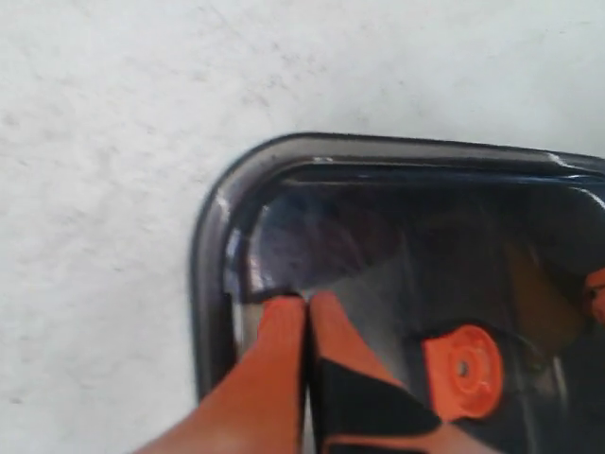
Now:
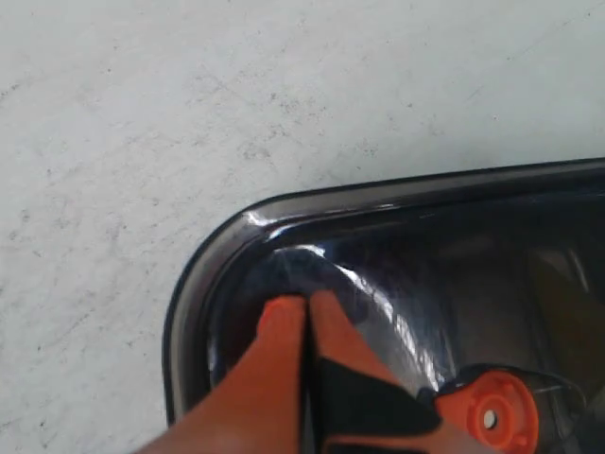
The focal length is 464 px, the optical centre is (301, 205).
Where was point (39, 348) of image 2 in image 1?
[22, 261]
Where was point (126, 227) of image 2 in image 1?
[119, 151]
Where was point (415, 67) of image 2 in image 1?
[406, 45]
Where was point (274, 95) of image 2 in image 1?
[276, 45]
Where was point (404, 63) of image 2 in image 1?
[397, 39]
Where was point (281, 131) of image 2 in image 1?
[280, 84]
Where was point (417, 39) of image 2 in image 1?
[411, 18]
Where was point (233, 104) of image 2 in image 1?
[236, 47]
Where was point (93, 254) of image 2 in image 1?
[83, 174]
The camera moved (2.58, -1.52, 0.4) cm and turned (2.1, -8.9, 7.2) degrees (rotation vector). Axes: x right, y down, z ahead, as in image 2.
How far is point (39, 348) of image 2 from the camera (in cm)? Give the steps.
Match in image 1: (22, 261)
Lens distortion: small
With the camera's turn undone = (22, 261) rotated by (-2.1, 8.9, -7.2) degrees = (120, 301)
Parallax in x = 120 - 39 = 81 px
Pixels from centre = 120 - 301 = -181 px
Depth = (focal length × move right - pixels from centre × move ahead) / parallax = (464 × 2.58 - (-181) × 0.4) / 81 = (1197.12 - (-72.4)) / 81 = 1269.52 / 81 = 15.7 cm
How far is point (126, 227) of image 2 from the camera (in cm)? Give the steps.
Match in image 1: (119, 151)
Lens distortion: small
With the camera's turn undone = (119, 151) rotated by (-2.1, 8.9, -7.2) degrees = (194, 188)
Parallax in x = 194 - 126 = 68 px
Pixels from centre = 194 - 301 = -107 px
Depth = (focal length × move right - pixels from centre × move ahead) / parallax = (464 × 2.58 - (-107) × 0.4) / 68 = (1197.12 - (-42.8)) / 68 = 1239.92 / 68 = 18.2 cm
